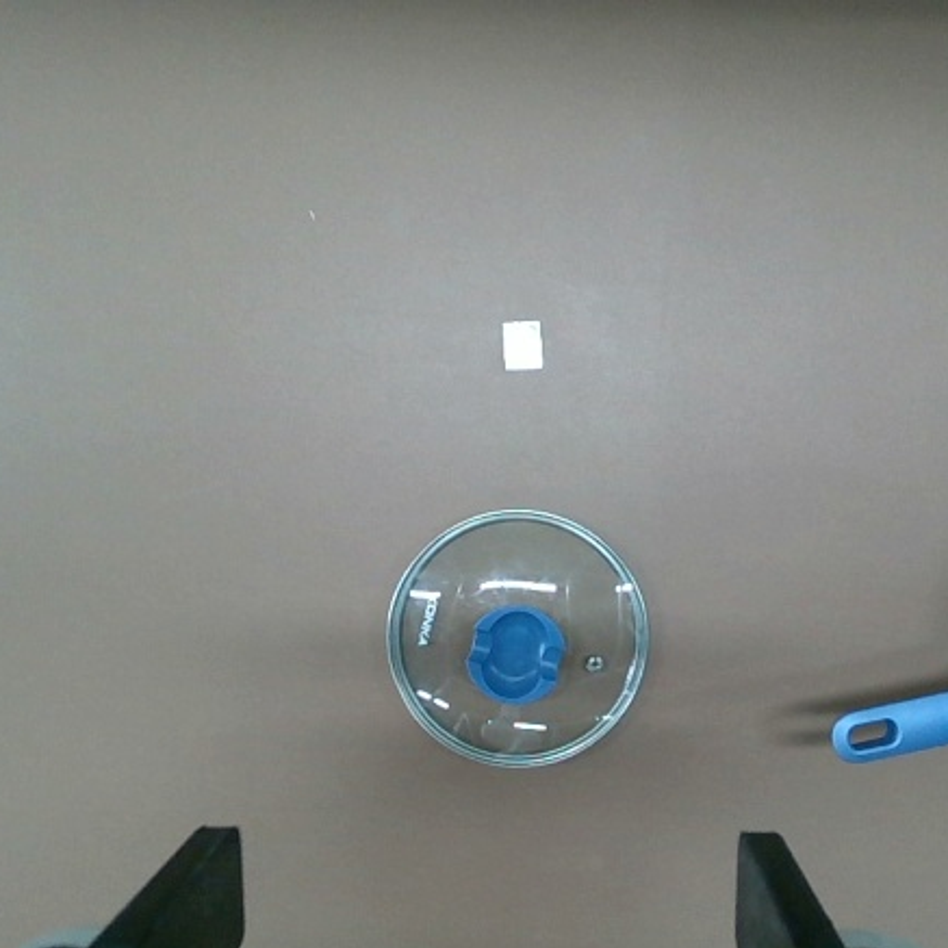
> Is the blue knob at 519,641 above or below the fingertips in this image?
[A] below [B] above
B
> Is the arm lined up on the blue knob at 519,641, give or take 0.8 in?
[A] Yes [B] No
B
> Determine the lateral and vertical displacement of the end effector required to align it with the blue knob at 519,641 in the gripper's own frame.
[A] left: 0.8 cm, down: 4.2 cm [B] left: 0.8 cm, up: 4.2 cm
A
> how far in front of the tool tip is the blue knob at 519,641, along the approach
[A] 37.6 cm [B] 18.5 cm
A
